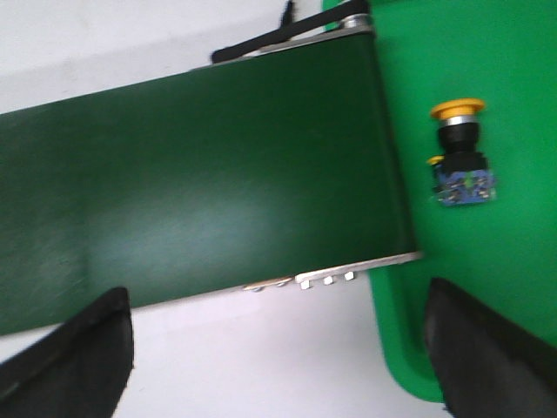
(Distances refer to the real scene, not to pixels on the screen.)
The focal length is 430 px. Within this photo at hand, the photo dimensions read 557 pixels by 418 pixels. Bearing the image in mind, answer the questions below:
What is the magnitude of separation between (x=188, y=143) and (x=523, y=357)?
9.75 inches

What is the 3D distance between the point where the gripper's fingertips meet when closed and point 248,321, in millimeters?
225

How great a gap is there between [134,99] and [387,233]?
7.63 inches

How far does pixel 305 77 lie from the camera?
29.2 cm

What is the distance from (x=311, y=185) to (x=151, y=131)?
4.54 inches

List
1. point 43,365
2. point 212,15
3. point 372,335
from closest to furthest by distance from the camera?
point 43,365 < point 372,335 < point 212,15

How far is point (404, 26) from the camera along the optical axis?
36.3 centimetres

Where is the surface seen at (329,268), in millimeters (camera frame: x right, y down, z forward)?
(33, 43, 267)

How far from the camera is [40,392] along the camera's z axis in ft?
0.23

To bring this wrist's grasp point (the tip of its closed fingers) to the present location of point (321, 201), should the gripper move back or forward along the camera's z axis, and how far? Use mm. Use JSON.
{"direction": "forward", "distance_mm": 160}

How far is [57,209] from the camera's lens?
290 mm

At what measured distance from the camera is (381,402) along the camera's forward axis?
1.023 ft

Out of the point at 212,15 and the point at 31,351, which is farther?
the point at 212,15

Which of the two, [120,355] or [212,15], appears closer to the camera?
[120,355]

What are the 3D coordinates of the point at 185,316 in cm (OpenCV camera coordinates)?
(-7.1, 9.2, 33.8)

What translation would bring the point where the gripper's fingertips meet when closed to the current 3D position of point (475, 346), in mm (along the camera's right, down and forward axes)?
(38, -2, -27)

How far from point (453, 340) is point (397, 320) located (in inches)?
8.08

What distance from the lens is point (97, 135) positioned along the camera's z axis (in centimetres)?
29.7

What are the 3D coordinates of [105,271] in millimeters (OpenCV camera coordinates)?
(-110, 47, 280)

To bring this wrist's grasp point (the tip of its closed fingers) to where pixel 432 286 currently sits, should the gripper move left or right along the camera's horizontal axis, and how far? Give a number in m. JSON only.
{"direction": "right", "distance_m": 0.037}

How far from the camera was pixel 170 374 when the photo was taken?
329 mm

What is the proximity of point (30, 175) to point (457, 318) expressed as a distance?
29.2 cm

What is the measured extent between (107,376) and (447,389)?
7.9 centimetres

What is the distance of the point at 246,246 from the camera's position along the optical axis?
0.28m

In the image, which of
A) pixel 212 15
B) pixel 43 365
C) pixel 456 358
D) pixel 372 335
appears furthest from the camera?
pixel 212 15

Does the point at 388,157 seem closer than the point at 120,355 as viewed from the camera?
No

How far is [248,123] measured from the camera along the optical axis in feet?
0.95
